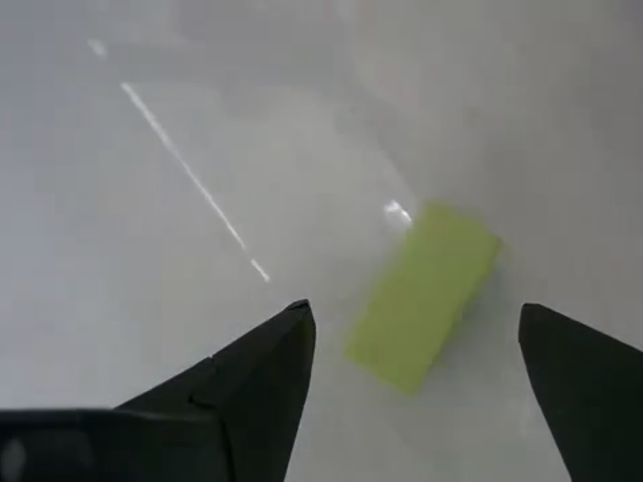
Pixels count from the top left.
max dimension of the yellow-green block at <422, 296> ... 6.3 centimeters
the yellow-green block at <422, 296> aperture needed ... 3.1 centimeters
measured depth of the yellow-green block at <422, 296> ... 14.6 centimeters
